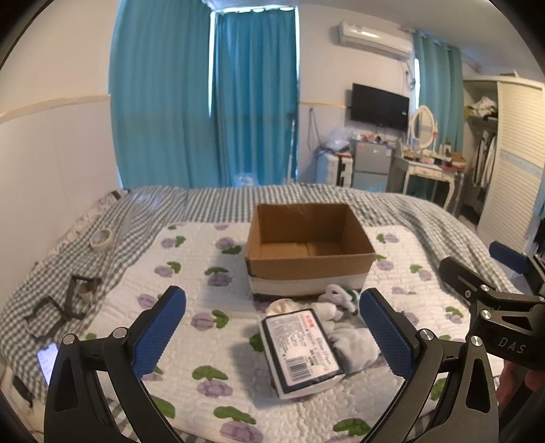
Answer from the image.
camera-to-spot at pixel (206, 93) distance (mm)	1772
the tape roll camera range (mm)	538
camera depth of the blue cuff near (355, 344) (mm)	224
